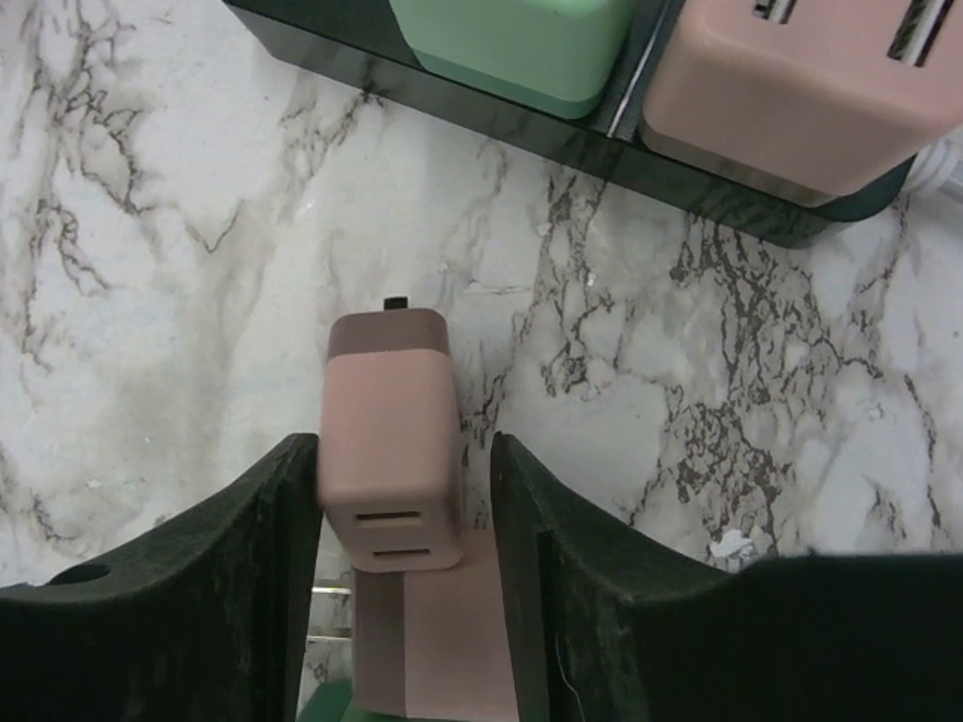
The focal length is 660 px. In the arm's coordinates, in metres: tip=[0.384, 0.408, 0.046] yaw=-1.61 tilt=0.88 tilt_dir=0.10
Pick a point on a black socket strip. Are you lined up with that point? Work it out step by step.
Black socket strip: pixel (750, 203)
Spot straight below the gripper: (405, 447)
Offset right in the image ≈ 0.075 m
Offset up in the image ≈ 0.052 m
Image right, in the arm's axes = (cos(yaw), sin(yaw)) = (cos(-1.61), sin(-1.61)) = (-0.039, -0.999)
Image up, in the arm's axes = (-sin(yaw), cos(yaw)) = (0.999, -0.039)
Move = offset right × image right + offset up × image up = 0.075 × (-0.039, -0.999) + 0.052 × (0.999, -0.039) = (0.049, -0.077) m
New position = tip + move = (0.384, 0.408) + (0.049, -0.077) = (0.433, 0.331) m
Length of the move = √(0.049² + (-0.077)²) = 0.091 m
Lined up (within 0.02 m)? 0.091 ≥ 0.02, so no
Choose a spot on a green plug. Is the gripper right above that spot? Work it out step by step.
Green plug: pixel (510, 36)
Spot straight below the gripper: (405, 447)
Offset right in the image ≈ 0.026 m
Offset up in the image ≈ 0.073 m
Image right, in the arm's axes = (cos(yaw), sin(yaw)) = (cos(-1.61), sin(-1.61)) = (-0.039, -0.999)
Image up, in the arm's axes = (-sin(yaw), cos(yaw)) = (0.999, -0.039)
Move = offset right × image right + offset up × image up = 0.026 × (-0.039, -0.999) + 0.073 × (0.999, -0.039) = (0.072, -0.029) m
New position = tip + move = (0.384, 0.408) + (0.072, -0.029) = (0.456, 0.379) m
Length of the move = √(0.072² + (-0.029)²) = 0.078 m
Lined up (within 0.02 m)? 0.078 ≥ 0.02, so no
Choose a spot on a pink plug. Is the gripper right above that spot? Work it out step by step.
Pink plug: pixel (826, 77)
Spot straight below the gripper: (405, 447)
Offset right in the image ≈ 0.069 m
Offset up in the image ≈ 0.057 m
Image right, in the arm's axes = (cos(yaw), sin(yaw)) = (cos(-1.61), sin(-1.61)) = (-0.039, -0.999)
Image up, in the arm's axes = (-sin(yaw), cos(yaw)) = (0.999, -0.039)
Move = offset right × image right + offset up × image up = 0.069 × (-0.039, -0.999) + 0.057 × (0.999, -0.039) = (0.054, -0.071) m
New position = tip + move = (0.384, 0.408) + (0.054, -0.071) = (0.438, 0.337) m
Length of the move = √(0.054² + (-0.071)²) = 0.089 m
Lined up (within 0.02 m)? 0.089 ≥ 0.02, so no
